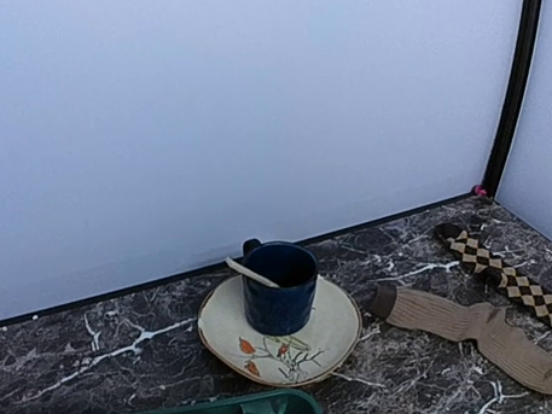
Depth-wise, of the spot at pixel (50, 69) and the spot at pixel (440, 59), the nearer is the spot at pixel (50, 69).
The estimated distance from the spot at pixel (512, 40) to the spot at pixel (19, 210) is 36.6 in.
The spot at pixel (411, 342) is at a depth of 19.8 in.
The nearer to the camera, of the spot at pixel (512, 40) and the spot at pixel (19, 210), is the spot at pixel (19, 210).
distance from the spot at pixel (411, 342) to the spot at pixel (50, 69) is roughly 21.5 in
